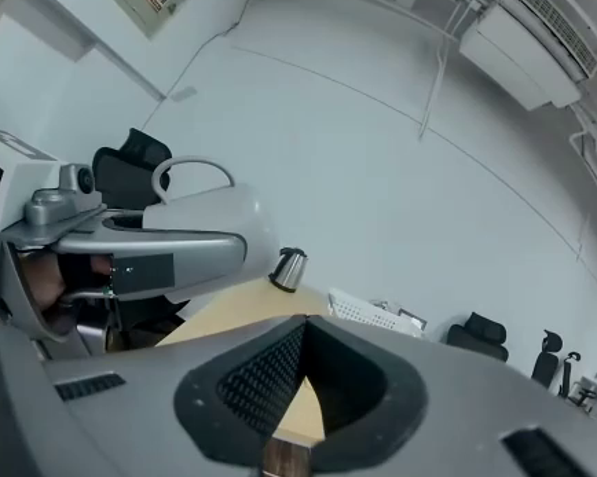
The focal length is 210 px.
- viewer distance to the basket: 0.69 m
